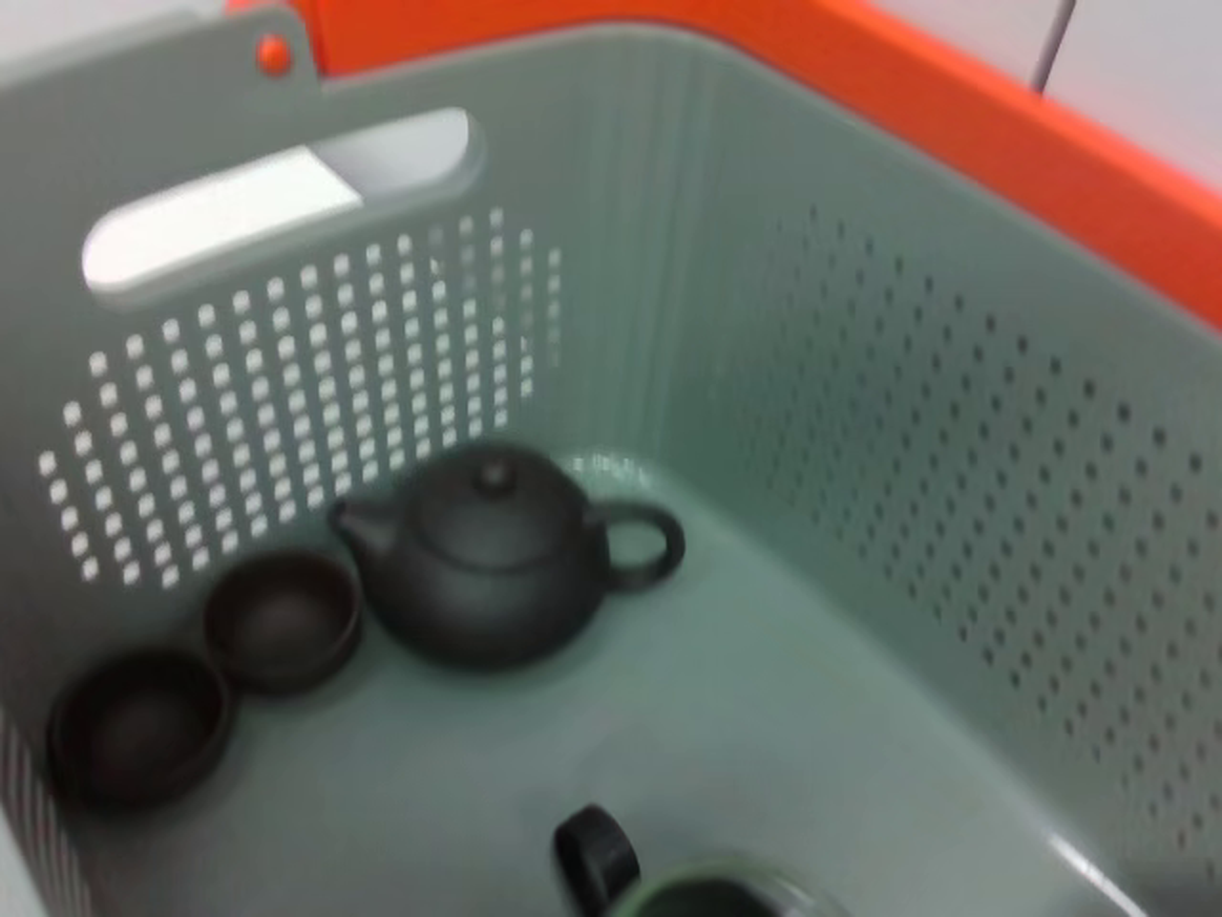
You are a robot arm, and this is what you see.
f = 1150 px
is the dark teapot @ column 485, row 568 over 10 cm wide
Return a boolean.
=> false
I want to know how far the dark teapot @ column 485, row 568 is from the grey storage bin @ column 919, row 679. Use cm. Number only.
=> 15.6
